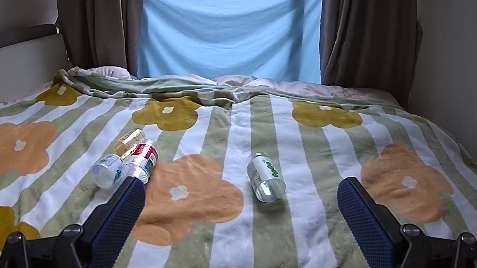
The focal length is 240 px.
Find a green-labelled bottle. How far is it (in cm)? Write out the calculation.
Location: (264, 177)
Opposite edges: (250, 183), (279, 173)
Span in the image = sqrt((279 - 250)**2 + (183 - 173)**2) = 31 px
Actual span ~ 6.0 cm
Distance from the camera = focal length * actual span / span in the image = 240 * 6.0 / 31 = 46.5 cm
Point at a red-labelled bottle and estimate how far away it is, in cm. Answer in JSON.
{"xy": [141, 161], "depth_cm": 48.2}
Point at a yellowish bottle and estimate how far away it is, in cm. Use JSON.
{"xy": [130, 140], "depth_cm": 56.6}
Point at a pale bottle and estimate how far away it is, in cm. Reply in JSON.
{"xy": [108, 170], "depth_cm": 43.8}
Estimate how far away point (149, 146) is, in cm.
53.9
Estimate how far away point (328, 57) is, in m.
1.238
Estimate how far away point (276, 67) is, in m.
1.391
